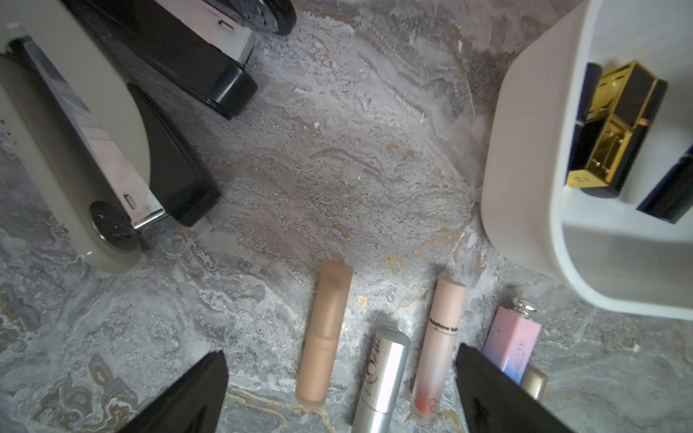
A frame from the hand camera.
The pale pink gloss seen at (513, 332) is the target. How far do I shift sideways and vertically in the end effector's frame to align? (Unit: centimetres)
Right: 11.9 cm, down: 5.0 cm.
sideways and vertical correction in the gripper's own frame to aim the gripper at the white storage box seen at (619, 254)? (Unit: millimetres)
Right: 223 mm, down: 21 mm.
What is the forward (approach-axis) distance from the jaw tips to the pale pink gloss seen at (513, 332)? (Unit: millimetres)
53 mm.
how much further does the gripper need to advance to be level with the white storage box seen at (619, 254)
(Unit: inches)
3.9 in.
